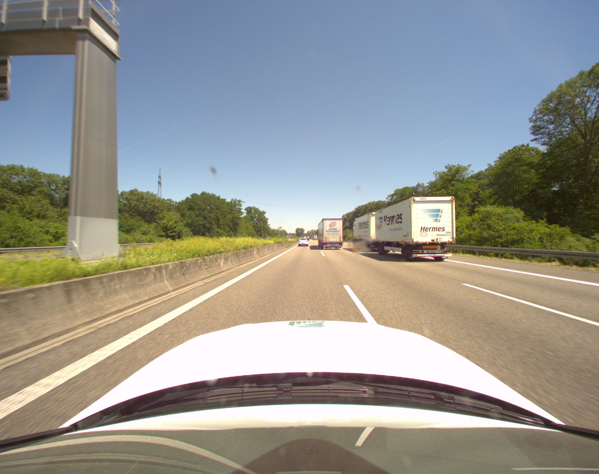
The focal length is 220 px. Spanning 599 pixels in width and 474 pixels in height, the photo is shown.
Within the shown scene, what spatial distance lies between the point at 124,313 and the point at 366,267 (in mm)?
9628

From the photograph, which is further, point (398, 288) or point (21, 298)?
point (398, 288)

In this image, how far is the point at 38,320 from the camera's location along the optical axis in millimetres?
3469

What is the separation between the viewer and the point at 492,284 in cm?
689

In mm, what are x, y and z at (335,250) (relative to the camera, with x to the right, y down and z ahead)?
(3771, 1743, 26292)

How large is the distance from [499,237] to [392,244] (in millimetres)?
9670

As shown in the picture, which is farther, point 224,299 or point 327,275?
point 327,275

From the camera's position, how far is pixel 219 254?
1035 cm

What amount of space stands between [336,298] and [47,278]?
554cm

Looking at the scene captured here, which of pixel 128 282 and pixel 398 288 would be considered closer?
pixel 128 282

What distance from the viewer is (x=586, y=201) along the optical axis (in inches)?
1537

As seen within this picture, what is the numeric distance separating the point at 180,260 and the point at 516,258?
1856 cm

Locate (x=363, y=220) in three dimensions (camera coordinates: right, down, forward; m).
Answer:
(6.70, -1.66, 25.05)

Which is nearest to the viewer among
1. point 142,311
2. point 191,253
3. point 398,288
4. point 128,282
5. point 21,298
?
point 21,298

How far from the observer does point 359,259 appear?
15559mm

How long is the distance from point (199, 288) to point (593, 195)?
2440 inches

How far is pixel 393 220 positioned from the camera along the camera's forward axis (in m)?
16.1

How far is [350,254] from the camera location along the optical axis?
20.2 meters

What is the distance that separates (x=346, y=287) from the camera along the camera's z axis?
6872 mm

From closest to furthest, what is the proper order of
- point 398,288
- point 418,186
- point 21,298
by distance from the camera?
point 21,298 → point 398,288 → point 418,186

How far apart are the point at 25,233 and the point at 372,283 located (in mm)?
31197

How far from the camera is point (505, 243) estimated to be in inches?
707

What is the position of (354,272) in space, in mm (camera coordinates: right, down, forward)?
(2225, 1576, 9807)
